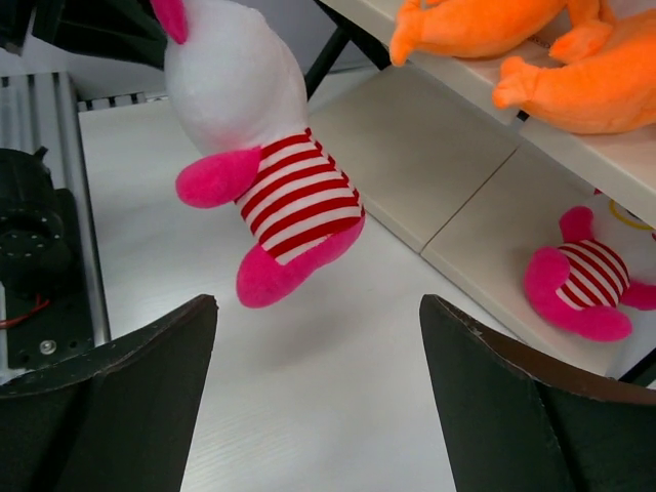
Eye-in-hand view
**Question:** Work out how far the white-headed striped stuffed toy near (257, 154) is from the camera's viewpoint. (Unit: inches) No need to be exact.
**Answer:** 9 inches

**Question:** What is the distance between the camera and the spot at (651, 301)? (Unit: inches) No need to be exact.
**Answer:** 16 inches

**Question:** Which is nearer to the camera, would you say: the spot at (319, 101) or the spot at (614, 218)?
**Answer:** the spot at (614, 218)

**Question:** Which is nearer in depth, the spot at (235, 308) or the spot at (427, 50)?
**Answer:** the spot at (427, 50)

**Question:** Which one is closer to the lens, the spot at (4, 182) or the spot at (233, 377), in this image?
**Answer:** the spot at (4, 182)

